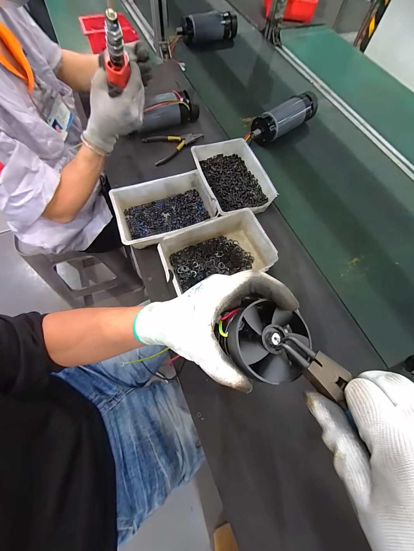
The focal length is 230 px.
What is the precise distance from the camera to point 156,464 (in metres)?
0.43

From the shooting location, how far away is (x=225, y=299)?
21.5cm

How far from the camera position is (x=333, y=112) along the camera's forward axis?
74.0cm

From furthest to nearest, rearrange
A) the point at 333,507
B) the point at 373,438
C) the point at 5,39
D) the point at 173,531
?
the point at 173,531, the point at 5,39, the point at 333,507, the point at 373,438

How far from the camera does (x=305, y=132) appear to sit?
68.7 centimetres

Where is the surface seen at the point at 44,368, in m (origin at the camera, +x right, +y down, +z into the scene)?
(-0.240, 0.138, 0.334)

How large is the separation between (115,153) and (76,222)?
22.0 cm

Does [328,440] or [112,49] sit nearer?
[328,440]

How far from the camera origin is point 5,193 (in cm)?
40.0

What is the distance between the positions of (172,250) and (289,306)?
1.048 ft

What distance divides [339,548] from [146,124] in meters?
0.92

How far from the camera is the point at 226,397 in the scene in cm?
37.6

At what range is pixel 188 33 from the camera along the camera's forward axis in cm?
86.3

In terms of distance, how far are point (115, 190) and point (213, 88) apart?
2.133 ft

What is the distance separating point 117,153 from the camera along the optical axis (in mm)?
615

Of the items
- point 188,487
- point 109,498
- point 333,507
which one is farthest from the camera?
point 188,487

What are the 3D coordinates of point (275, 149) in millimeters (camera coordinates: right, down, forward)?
(196, -358, 645)

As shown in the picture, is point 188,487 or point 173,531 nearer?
point 173,531

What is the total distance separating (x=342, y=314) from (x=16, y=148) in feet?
2.26

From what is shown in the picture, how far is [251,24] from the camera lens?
97.9 centimetres

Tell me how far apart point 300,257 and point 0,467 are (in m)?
0.55

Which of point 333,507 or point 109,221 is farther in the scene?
point 109,221

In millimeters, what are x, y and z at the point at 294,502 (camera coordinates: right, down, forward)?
(127, 332, 330)
